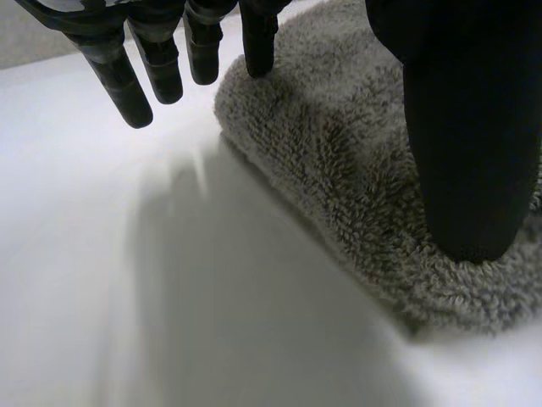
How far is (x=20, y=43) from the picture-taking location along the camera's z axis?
0.565 metres

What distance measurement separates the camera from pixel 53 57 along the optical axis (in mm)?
591

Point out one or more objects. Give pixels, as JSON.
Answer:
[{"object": "towel", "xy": [339, 161]}]

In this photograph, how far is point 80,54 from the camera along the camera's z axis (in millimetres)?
575

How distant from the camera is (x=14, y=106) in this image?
0.395 m

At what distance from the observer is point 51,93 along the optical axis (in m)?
0.416

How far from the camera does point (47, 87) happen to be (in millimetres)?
434
